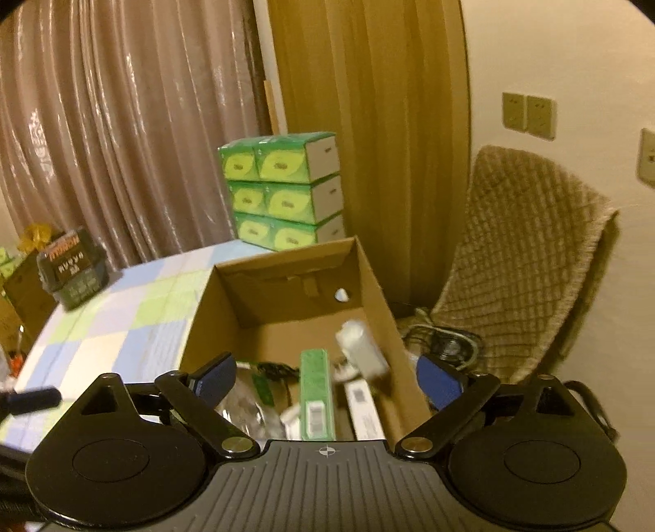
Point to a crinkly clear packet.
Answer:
(249, 413)

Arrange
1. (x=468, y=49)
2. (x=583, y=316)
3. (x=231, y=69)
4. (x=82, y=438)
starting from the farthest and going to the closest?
(x=231, y=69) > (x=468, y=49) > (x=583, y=316) > (x=82, y=438)

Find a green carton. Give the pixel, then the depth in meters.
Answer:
(314, 390), 0.290 meters

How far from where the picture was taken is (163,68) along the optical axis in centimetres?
107.4

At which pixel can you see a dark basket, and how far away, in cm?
(71, 268), 57.5 cm

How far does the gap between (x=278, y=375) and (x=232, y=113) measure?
1343mm

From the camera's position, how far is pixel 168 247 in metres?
1.56

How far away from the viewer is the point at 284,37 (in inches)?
20.37

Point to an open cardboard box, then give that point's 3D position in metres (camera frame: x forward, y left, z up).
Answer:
(204, 315), at (0.361, 0.150, -0.040)

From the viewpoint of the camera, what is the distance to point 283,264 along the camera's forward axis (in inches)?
16.98

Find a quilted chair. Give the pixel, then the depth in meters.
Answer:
(528, 254), 0.550 meters

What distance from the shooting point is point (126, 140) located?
3.924ft

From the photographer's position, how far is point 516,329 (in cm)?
60.2

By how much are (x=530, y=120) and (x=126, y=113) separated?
65.78 inches

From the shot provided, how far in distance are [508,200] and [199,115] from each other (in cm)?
137.1

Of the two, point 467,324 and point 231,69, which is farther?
point 231,69

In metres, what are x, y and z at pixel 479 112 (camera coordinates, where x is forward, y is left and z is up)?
(0.653, -0.412, 0.456)

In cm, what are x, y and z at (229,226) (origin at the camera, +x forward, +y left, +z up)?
(160.5, 52.2, 31.1)

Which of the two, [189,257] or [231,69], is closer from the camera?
[189,257]

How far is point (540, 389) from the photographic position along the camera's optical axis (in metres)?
0.07

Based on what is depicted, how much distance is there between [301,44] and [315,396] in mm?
693

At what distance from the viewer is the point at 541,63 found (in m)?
0.38
